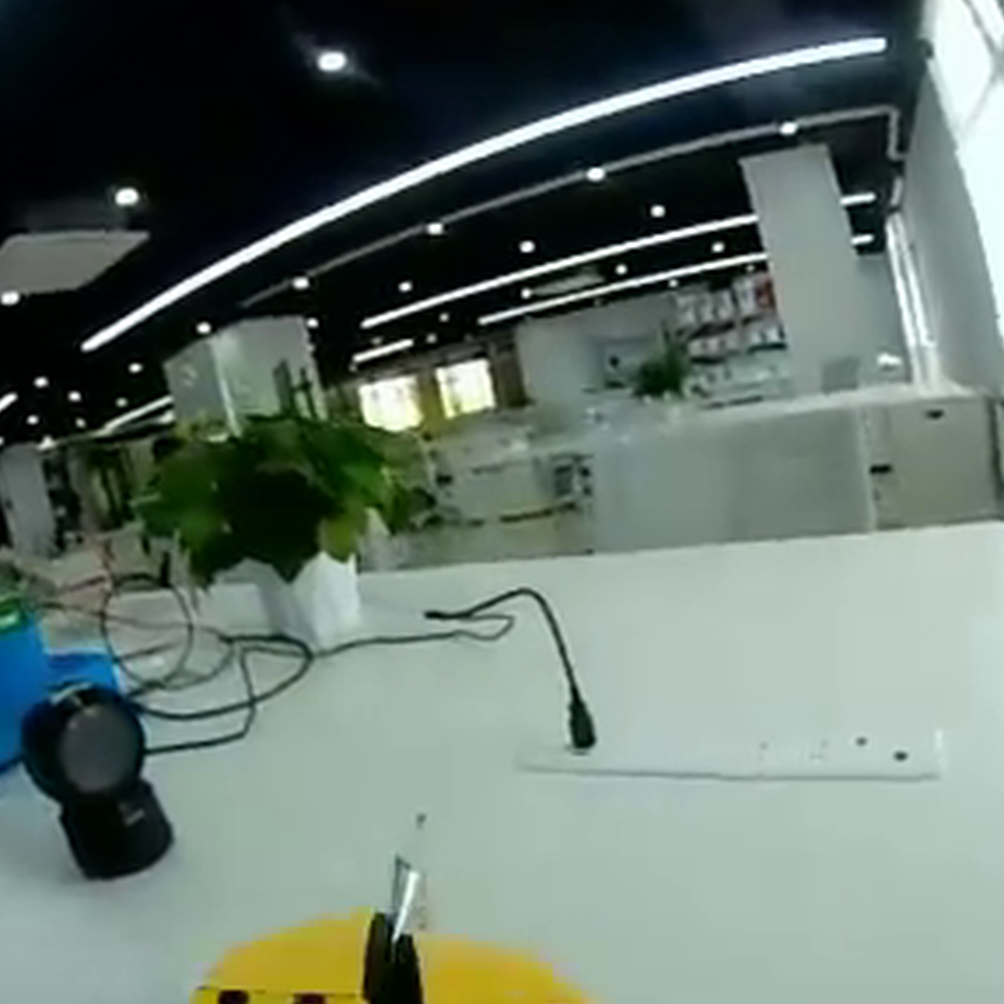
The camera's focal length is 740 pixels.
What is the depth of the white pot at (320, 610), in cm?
103.9
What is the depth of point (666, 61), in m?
3.101
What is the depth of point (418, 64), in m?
2.974
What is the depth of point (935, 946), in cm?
23.9
